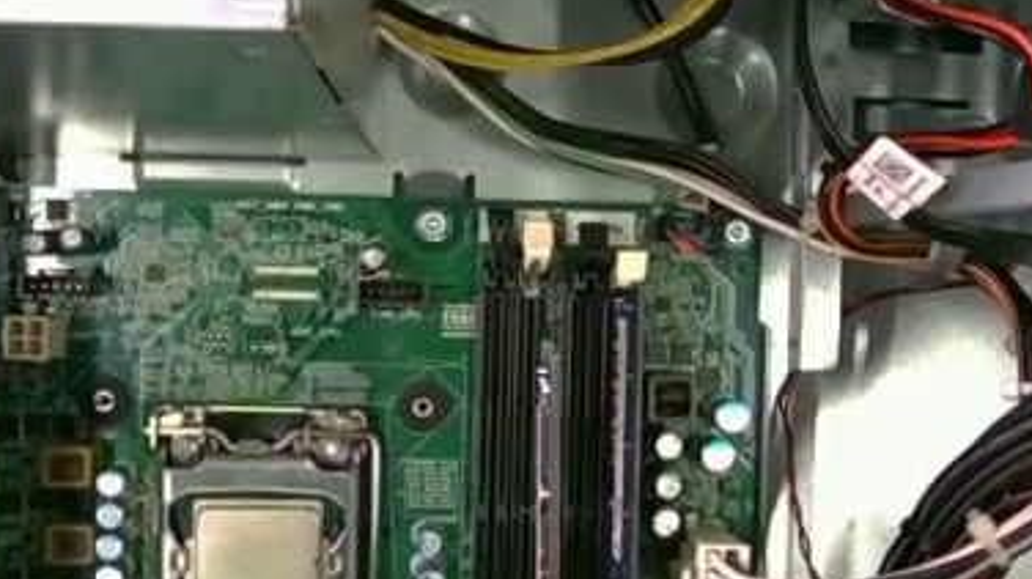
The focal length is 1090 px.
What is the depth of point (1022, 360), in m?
0.227
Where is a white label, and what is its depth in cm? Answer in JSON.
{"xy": [890, 176], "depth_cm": 18.9}
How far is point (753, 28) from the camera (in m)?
0.271
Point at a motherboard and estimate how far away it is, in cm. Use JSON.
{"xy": [190, 503], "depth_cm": 25.3}
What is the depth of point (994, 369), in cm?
28.1
